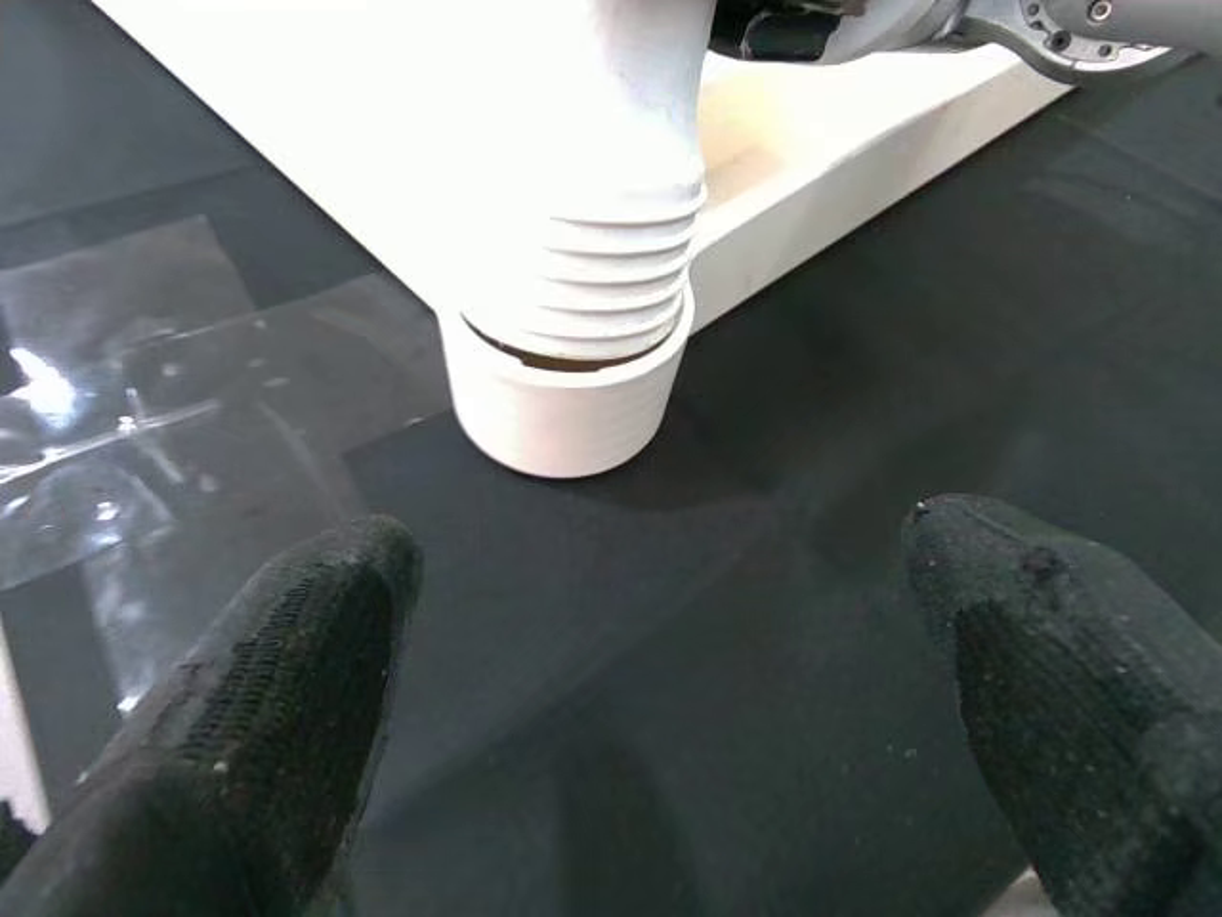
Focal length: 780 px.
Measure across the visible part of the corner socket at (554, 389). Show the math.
True size: about 5.6 cm
Opposite edges: (453, 399), (674, 379)
Size in pixels = sqrt((674 - 453)^2 + (399 - 379)^2) = 222 px
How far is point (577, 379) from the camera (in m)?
0.170
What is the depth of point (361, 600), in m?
0.080
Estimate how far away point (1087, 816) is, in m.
0.066
